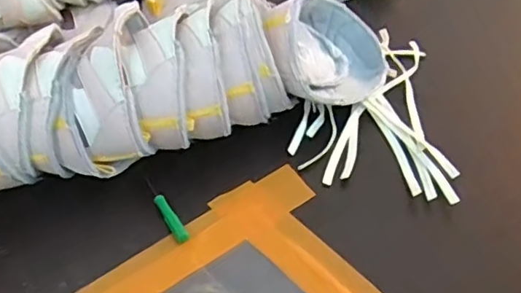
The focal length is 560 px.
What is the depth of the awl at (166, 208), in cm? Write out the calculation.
Edges: (145, 178), (186, 241)
True size ~ 5.9 cm
Apparent size = sqrt((186 - 145)**2 + (241 - 178)**2) = 75 px
Distance = focal length * true size / apparent size = 560 * 5.9 / 75 = 44.1 cm
